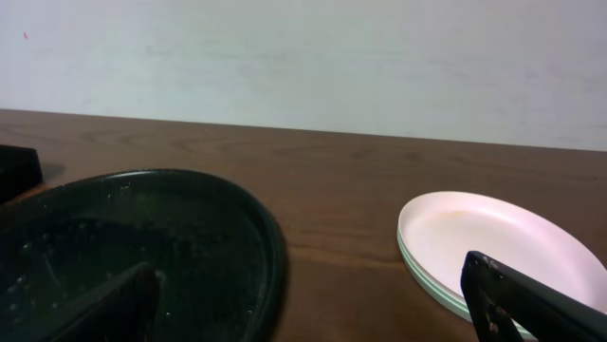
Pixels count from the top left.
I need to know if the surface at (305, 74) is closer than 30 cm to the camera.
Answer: No.
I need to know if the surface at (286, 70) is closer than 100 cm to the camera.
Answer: Yes.
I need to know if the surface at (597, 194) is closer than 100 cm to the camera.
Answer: Yes.
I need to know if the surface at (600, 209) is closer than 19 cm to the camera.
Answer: No.
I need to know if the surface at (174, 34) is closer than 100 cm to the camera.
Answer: Yes.
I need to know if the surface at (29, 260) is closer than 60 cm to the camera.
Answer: Yes.
